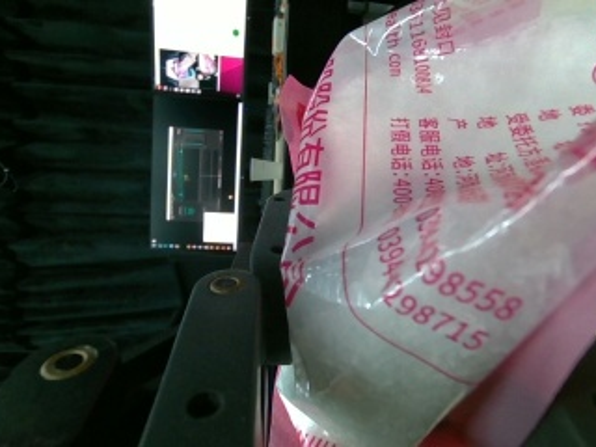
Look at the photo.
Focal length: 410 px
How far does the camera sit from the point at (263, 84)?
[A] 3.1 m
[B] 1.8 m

B

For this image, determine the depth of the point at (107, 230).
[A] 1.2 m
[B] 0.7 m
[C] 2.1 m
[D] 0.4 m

C

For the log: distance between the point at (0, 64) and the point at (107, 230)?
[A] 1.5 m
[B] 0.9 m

B

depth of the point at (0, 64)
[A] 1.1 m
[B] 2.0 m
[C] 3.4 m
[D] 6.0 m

B

